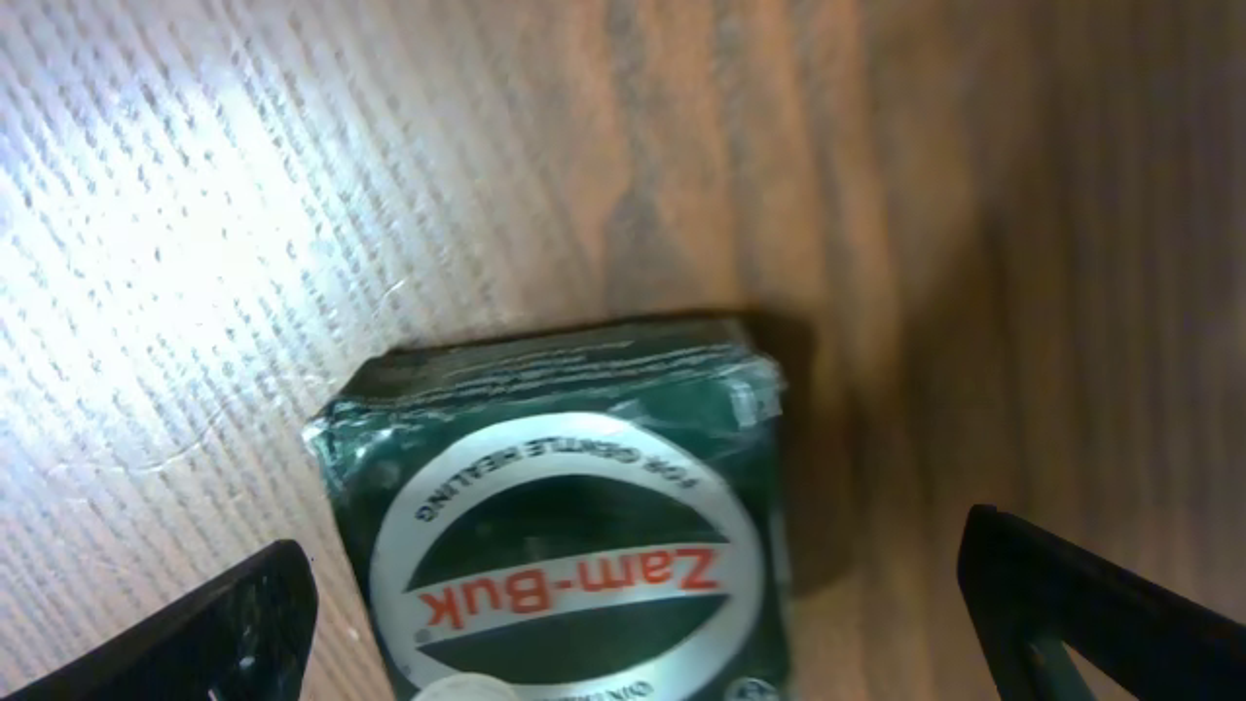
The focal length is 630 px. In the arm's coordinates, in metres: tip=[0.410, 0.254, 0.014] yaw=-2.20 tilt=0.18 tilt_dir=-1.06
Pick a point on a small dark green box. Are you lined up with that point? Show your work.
Small dark green box: at (565, 509)
Where the gripper would land: (615, 579)
Error right in the image: about -0.007 m
Error up in the image: about 0.013 m
Image right, in the arm's axes = (cos(yaw), sin(yaw)) = (cos(-2.20), sin(-2.20)) = (-0.589, -0.808)
Image up, in the arm's axes = (-sin(yaw), cos(yaw)) = (0.808, -0.589)
Move = error right * image right + error up * image up = -0.007 * (-0.589, -0.808) + 0.013 * (0.808, -0.589) = (0.015, -0.002) m
Target = tip + move = (0.410, 0.254) + (0.015, -0.002) = (0.425, 0.252) m
Length of the move = sqrt(0.015^2 + (-0.002)^2) = 0.015 m
Lined up (within 0.02 m)? 0.015 < 0.02, so yes
